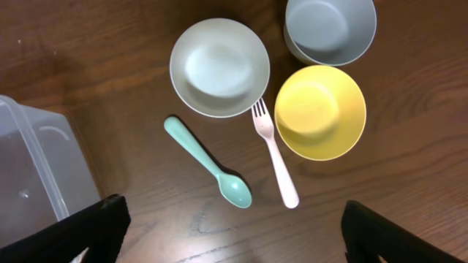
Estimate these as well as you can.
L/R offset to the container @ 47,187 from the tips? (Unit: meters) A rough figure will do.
left 0.16 meters
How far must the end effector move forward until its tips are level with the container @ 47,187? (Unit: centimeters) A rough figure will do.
approx. 10 centimeters
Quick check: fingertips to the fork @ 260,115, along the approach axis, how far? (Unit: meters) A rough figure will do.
approx. 0.24 meters
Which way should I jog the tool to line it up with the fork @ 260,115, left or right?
right
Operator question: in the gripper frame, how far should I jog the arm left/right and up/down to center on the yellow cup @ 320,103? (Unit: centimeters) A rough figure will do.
right 12 centimeters; down 3 centimeters
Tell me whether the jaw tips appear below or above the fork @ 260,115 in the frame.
below
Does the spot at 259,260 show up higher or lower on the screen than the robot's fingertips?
lower
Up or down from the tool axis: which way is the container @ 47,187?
down
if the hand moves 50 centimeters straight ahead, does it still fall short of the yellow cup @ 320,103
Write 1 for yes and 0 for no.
0
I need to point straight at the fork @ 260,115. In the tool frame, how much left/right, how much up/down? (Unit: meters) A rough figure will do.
right 0.04 meters; down 0.05 meters
